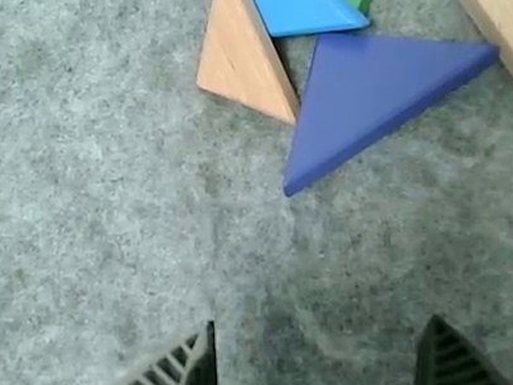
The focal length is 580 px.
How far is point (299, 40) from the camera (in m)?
0.152
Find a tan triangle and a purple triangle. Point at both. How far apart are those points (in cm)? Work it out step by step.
Tan triangle: pixel (241, 54), depth: about 14.6 cm
Purple triangle: pixel (375, 86), depth: about 14.0 cm
Offset in the image plane: about 3.4 cm
Depth offset = 14.6 - 14.0 = 0.6 cm
Total distance = sqrt(offset in the image plane^2 + depth offset^2) = sqrt(3.4^2 + 0.6^2) = 3.5 cm
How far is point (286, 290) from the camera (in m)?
0.137
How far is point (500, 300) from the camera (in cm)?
12.5
